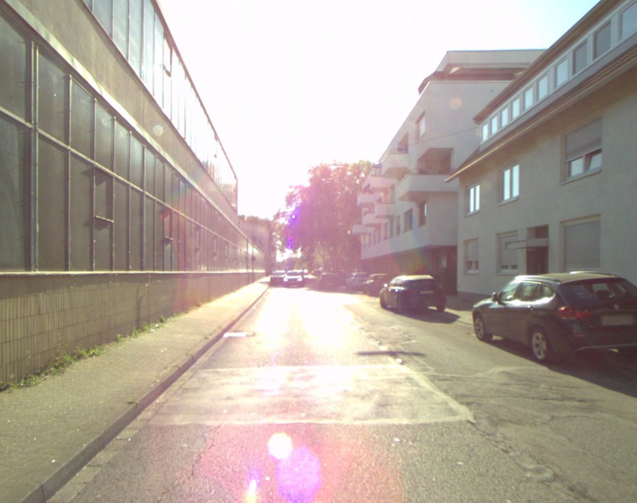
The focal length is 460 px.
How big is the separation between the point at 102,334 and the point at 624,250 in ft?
39.0

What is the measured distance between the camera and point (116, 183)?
9207 mm

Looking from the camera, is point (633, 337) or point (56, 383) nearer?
point (56, 383)

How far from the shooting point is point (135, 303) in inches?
390

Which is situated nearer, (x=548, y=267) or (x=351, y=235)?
(x=548, y=267)

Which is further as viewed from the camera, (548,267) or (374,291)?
(374,291)

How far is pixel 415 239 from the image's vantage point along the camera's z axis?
32.5 meters

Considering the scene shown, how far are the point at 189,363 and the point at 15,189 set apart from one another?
12.6 ft

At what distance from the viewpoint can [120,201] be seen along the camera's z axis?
366 inches

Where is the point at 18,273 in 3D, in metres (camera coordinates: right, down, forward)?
(-3.89, 0.29, 5.71)

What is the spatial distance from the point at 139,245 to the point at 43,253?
14.9ft

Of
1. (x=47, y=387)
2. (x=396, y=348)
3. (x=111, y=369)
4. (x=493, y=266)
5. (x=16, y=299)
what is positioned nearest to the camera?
(x=16, y=299)

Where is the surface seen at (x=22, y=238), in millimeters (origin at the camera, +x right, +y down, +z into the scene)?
(-3856, -162, 5739)

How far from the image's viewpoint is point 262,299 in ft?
89.7

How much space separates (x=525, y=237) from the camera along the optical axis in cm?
1673

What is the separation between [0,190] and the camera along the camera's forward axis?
531 centimetres

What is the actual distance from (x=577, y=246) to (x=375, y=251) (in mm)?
37394

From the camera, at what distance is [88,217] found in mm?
7736

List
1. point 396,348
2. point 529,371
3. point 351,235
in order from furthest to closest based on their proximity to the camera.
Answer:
point 351,235, point 396,348, point 529,371

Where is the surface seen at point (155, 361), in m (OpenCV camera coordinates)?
(-2.92, 1.96, 7.92)

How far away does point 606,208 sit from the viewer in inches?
490

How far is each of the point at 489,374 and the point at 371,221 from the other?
37.8 m

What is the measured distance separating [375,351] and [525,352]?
11.9 feet
